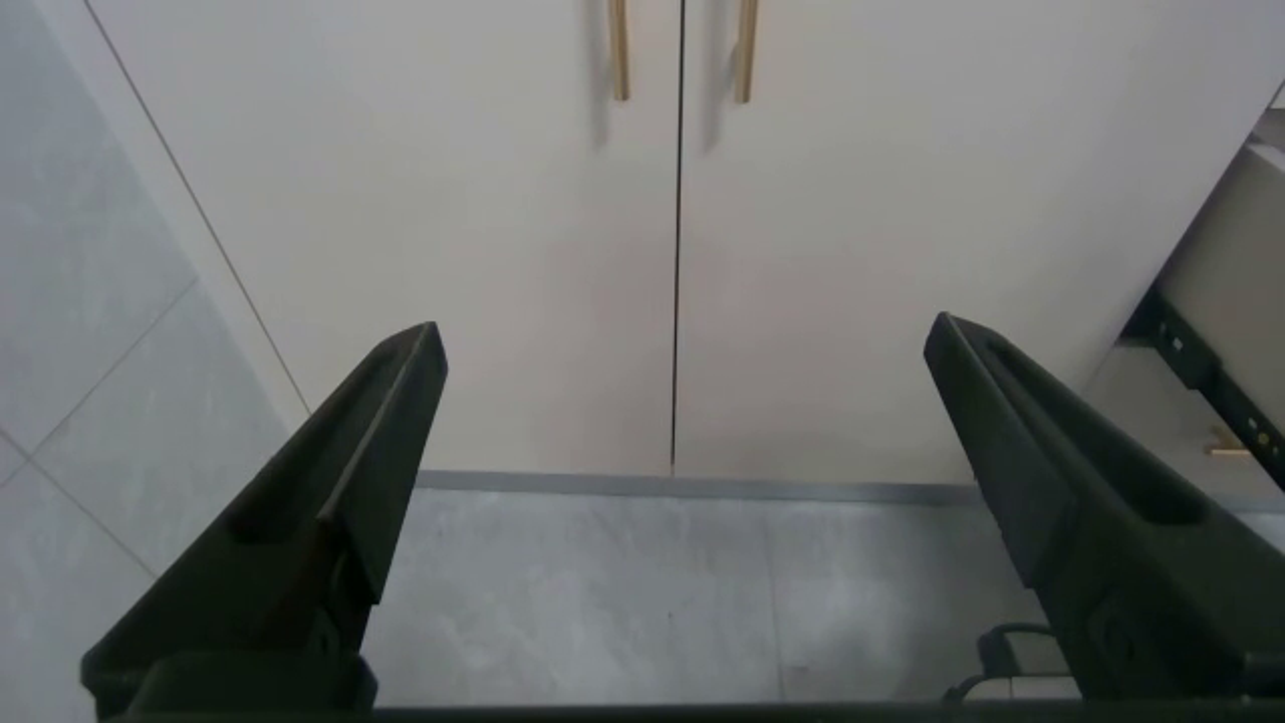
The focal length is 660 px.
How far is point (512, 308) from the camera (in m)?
0.580
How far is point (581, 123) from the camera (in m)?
0.458
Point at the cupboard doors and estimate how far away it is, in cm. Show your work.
Pixel: (844, 221)
Opposite edges: (681, 242), (1175, 242)
Apparent span = 1175 - 681 = 494 px
True span ≈ 37.8 cm
Depth = focal length × true span / apparent span = 660 × 37.8 / 494 = 50.5 cm
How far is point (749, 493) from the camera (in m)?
0.837
